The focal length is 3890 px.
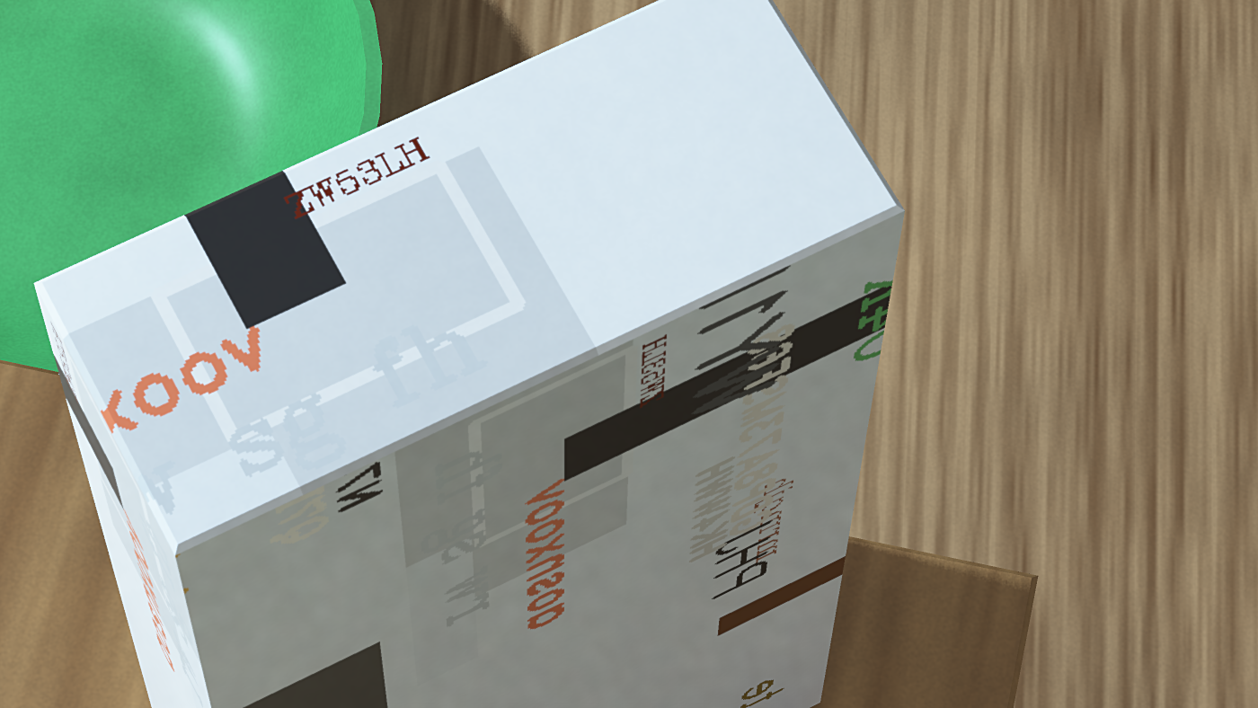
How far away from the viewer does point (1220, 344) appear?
744 millimetres

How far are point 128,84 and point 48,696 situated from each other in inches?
6.95

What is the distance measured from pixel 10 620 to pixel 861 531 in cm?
17.5

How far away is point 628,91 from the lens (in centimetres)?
47.2

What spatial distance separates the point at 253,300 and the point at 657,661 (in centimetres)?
12.6

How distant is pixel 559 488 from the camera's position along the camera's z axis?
1.598 ft

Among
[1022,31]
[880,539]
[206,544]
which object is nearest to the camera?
[206,544]

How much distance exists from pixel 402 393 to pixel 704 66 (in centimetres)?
5.7

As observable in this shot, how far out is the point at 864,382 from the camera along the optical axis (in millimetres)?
509

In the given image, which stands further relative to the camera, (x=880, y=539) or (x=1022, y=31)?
(x=1022, y=31)

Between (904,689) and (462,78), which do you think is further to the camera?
(462,78)

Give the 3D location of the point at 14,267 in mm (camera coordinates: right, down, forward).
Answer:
(-117, -17, 743)

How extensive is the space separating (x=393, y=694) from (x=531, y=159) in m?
0.09

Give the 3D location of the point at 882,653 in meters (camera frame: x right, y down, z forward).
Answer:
(0.041, 0.048, 0.625)

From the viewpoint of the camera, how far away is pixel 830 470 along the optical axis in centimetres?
53.1

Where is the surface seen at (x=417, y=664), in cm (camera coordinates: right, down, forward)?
(-2.8, 4.1, 51.5)

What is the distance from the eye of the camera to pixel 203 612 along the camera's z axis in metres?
0.46

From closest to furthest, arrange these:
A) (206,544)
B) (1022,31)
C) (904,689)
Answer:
(206,544) < (904,689) < (1022,31)

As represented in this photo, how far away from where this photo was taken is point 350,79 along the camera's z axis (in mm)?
738

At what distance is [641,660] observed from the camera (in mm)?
559

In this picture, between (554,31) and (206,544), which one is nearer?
(206,544)

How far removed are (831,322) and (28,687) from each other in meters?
0.19

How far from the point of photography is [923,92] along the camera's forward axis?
76.7cm
